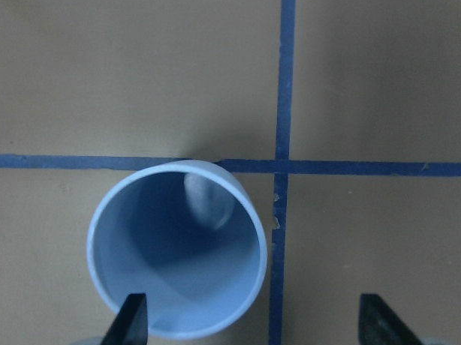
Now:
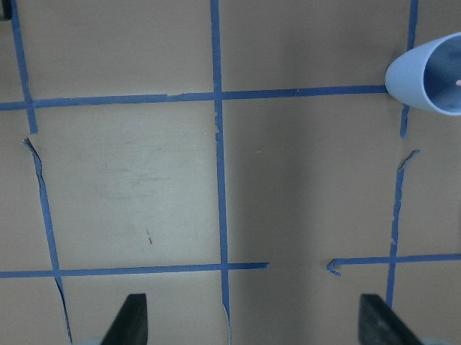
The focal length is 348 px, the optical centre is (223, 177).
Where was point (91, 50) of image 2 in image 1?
[69, 77]
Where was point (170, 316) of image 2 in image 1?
out of view
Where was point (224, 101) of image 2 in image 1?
[291, 176]
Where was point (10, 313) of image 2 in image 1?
out of view
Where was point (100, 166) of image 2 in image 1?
[70, 272]
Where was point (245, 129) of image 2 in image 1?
[325, 225]
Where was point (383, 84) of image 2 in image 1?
out of view
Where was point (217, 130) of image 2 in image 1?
[275, 225]
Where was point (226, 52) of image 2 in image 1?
[302, 93]
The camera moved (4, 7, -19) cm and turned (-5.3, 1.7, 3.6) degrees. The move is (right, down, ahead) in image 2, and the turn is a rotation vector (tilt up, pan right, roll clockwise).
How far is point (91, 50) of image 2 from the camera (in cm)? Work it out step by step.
In image 1: (69, 77)
Lens distortion: small
Without the rotation = (69, 77) rotated by (5.3, -1.7, -3.6) degrees = (44, 50)
Parallax in x = 44 − 91 = -47 px
Pixels from centre = 44 − 223 = -179 px
Depth = (focal length × move right − pixels from centre × move ahead) / parallax = (348 × 4 − (-179) × (-19)) / (-47) = (1392 − 3401) / (-47) = -2009 / (-47) = 42.7 cm
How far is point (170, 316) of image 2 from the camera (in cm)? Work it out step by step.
In image 1: out of view, so can't triangulate
Depth by eye ≈ 51.5 cm
